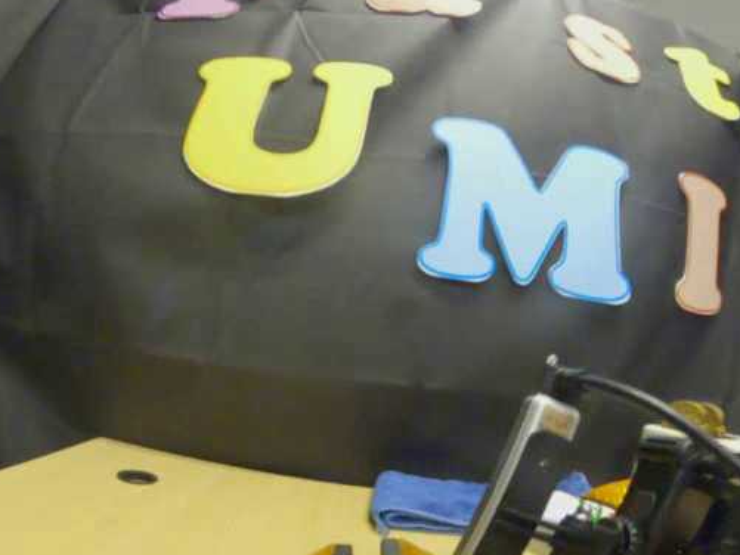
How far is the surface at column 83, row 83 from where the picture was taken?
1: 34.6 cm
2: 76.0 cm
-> 2
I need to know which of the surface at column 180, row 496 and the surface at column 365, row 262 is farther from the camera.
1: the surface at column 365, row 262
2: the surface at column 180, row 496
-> 1
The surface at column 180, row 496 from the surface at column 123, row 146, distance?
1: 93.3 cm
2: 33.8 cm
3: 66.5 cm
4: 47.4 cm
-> 3
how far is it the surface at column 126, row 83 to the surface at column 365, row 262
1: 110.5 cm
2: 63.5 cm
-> 2
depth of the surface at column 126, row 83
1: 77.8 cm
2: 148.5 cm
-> 1
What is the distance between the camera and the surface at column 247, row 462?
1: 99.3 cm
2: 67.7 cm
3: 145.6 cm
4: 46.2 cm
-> 2
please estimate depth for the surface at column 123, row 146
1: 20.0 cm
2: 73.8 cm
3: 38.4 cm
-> 2
